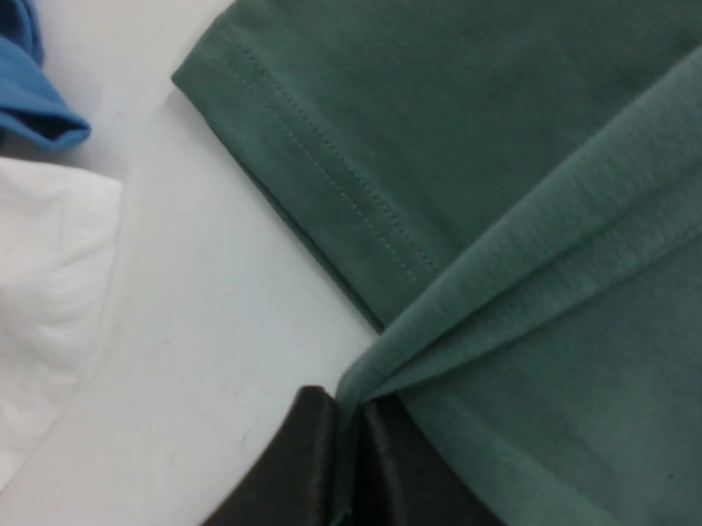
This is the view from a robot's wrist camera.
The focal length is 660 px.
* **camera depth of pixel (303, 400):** 0.108 m
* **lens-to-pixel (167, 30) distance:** 0.193 m
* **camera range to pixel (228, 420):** 0.199 m
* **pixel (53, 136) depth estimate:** 0.188 m
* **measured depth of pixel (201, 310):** 0.198 m
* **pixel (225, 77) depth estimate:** 0.183 m
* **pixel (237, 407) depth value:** 0.198 m
